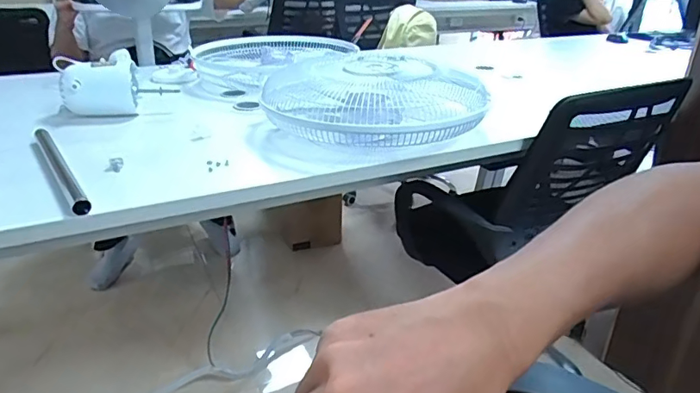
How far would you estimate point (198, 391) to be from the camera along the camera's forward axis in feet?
4.56

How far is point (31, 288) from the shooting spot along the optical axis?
1.92 m

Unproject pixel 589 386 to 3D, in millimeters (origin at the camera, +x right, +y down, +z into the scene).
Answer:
(244, 194, 517)

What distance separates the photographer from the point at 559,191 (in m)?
1.13

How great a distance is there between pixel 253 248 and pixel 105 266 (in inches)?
22.91

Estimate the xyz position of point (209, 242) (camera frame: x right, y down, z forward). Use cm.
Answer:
(-60.3, 19.9, 218.8)

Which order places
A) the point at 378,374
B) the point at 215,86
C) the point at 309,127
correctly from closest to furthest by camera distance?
1. the point at 378,374
2. the point at 309,127
3. the point at 215,86

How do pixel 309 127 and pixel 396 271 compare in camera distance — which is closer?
pixel 309 127

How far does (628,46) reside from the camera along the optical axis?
2.40 meters

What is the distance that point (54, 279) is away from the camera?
1968 millimetres

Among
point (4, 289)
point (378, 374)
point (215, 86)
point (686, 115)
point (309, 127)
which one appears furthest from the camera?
point (4, 289)

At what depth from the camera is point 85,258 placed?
2.05m

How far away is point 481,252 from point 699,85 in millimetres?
589

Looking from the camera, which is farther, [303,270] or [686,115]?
[303,270]

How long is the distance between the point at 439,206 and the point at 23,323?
1.50 metres

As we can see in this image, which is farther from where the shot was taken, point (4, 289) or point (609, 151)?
point (4, 289)

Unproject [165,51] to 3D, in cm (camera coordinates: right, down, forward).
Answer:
(-76.4, -60.3, 210.8)

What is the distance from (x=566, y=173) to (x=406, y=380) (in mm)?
990

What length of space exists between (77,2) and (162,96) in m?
0.79

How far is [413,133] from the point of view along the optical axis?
841mm

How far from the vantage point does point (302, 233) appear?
2.19m

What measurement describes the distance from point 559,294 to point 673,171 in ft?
0.55

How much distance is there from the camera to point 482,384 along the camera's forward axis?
0.23 meters
